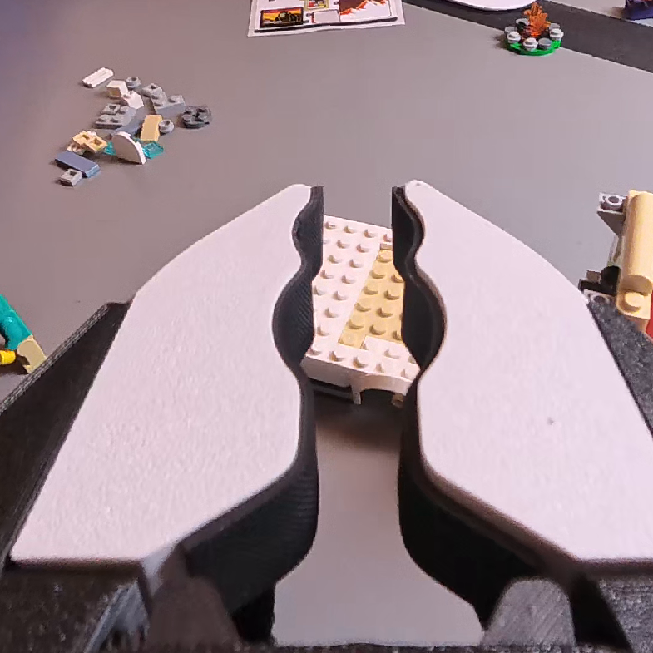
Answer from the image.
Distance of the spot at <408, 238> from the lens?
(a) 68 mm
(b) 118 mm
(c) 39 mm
(b) 118 mm
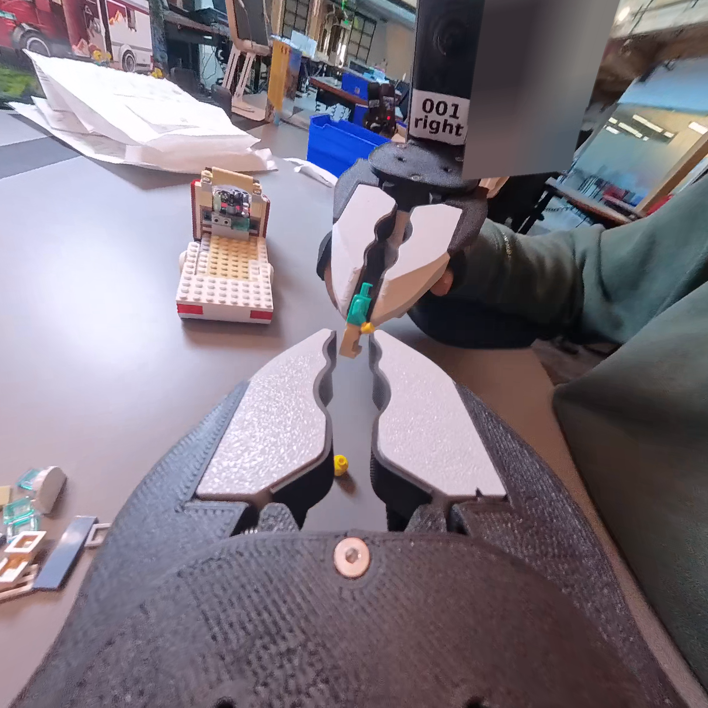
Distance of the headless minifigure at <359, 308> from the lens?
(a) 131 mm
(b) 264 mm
(a) 131 mm
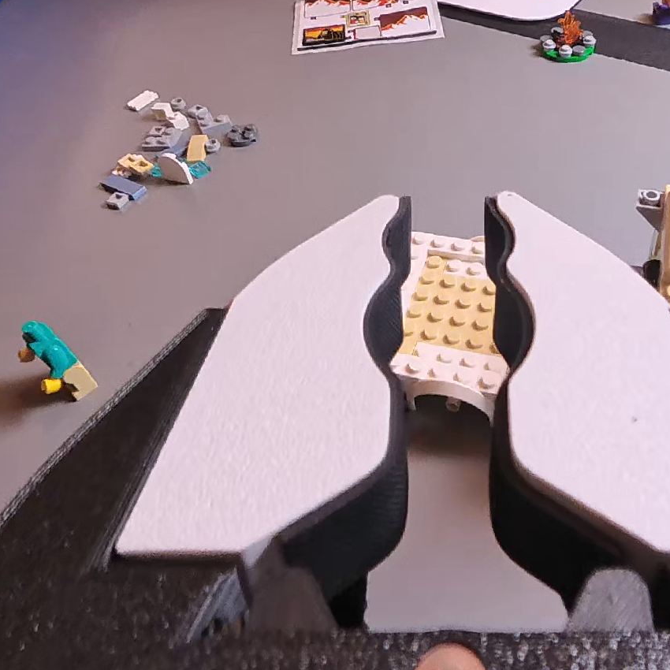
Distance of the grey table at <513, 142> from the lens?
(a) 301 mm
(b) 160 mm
(a) 301 mm
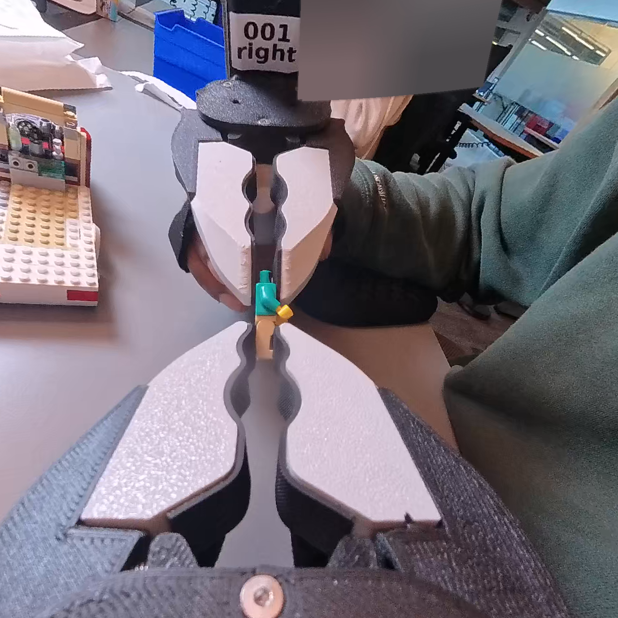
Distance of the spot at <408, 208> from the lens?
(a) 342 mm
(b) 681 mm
(a) 342 mm
